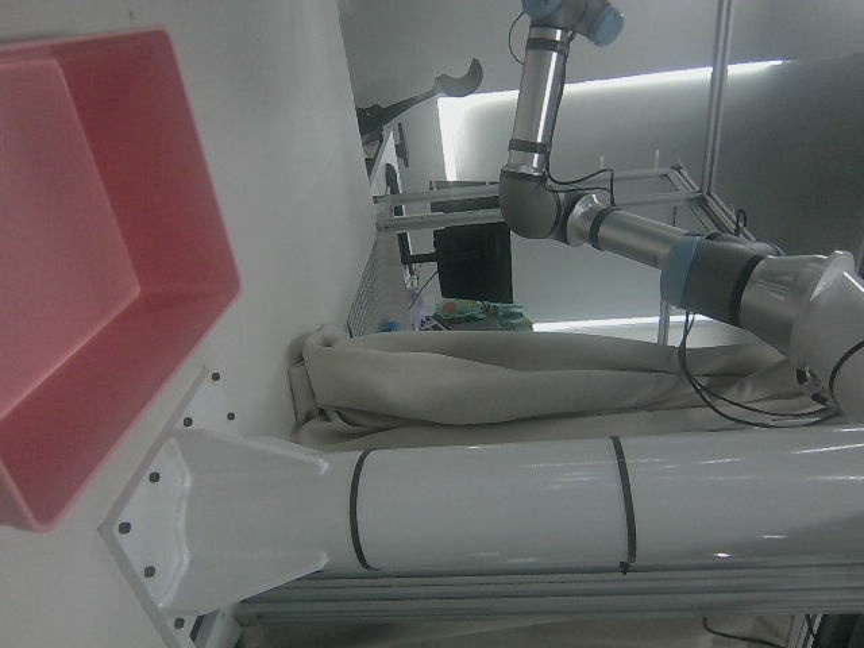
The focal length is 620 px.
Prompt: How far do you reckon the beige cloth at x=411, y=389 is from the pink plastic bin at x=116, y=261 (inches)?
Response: Measured point to point, the beige cloth at x=411, y=389 and the pink plastic bin at x=116, y=261 are 19.8in apart.

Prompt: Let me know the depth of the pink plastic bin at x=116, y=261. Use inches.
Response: The photo places the pink plastic bin at x=116, y=261 at a depth of 22.7in.

